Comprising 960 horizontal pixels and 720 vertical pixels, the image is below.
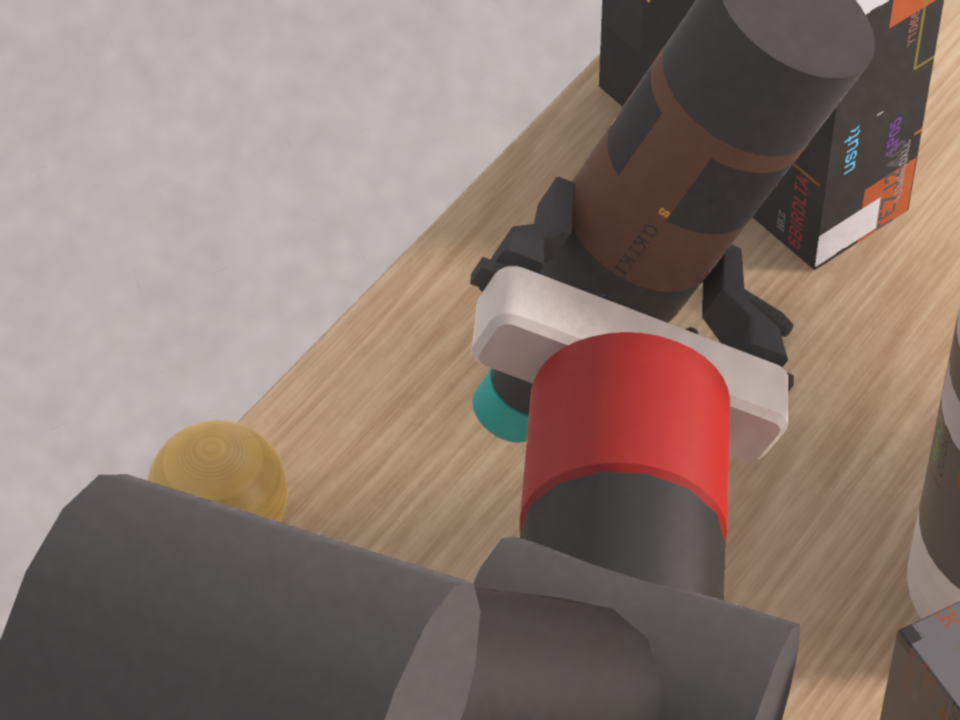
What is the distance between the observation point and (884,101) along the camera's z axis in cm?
113.8

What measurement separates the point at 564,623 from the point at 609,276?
0.740 feet

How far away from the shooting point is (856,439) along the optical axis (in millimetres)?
1135

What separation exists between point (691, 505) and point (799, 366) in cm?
30.7

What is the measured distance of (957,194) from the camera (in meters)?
1.223

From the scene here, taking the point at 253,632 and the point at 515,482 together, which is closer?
the point at 253,632

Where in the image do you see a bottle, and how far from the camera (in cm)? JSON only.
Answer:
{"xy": [695, 158], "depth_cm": 92.1}

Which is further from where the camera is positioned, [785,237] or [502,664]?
[785,237]

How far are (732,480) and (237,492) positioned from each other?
209 millimetres

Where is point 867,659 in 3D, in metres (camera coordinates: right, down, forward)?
(0.152, 0.118, 1.065)

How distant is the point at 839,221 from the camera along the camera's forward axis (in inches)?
46.42

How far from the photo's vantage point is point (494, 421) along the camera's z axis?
1.051 meters

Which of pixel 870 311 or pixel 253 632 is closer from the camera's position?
pixel 253 632

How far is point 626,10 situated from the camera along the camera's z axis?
1.211m

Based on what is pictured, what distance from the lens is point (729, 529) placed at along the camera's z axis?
3.627ft

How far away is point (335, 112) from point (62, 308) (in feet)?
1.004

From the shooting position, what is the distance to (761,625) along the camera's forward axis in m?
0.817

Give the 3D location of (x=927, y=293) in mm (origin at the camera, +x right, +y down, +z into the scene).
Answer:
(196, -29, 1185)
